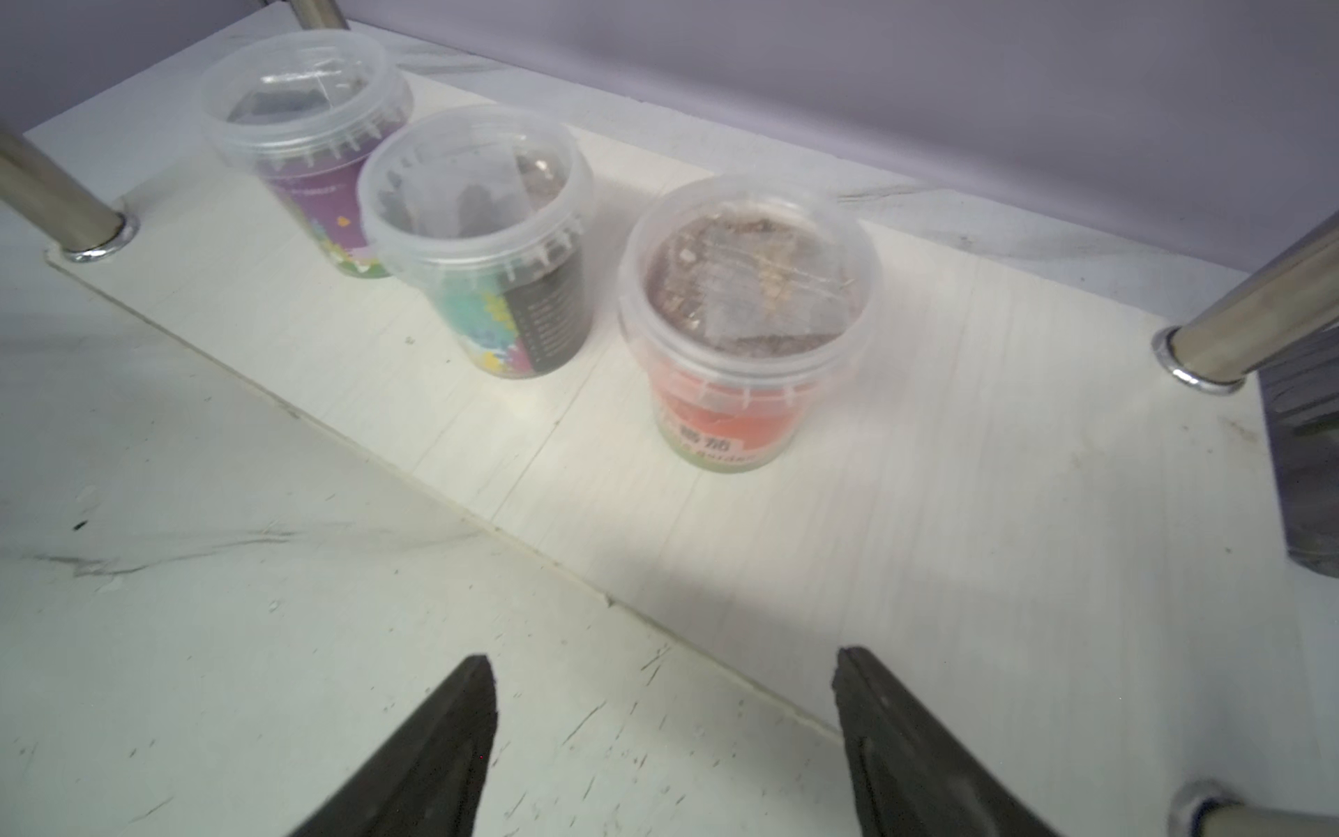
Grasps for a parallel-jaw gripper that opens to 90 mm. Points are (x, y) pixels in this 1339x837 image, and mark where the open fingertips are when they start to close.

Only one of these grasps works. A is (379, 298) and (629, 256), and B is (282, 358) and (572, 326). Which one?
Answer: A

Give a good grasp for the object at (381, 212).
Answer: [[375, 303], [623, 228]]

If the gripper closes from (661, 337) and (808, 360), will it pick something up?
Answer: No

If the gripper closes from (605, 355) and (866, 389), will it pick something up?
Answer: Yes

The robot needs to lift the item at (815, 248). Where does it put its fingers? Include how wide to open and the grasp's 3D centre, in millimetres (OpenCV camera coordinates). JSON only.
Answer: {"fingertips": [[602, 319], [877, 375]], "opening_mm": 90, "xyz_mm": [24, -19, 153]}

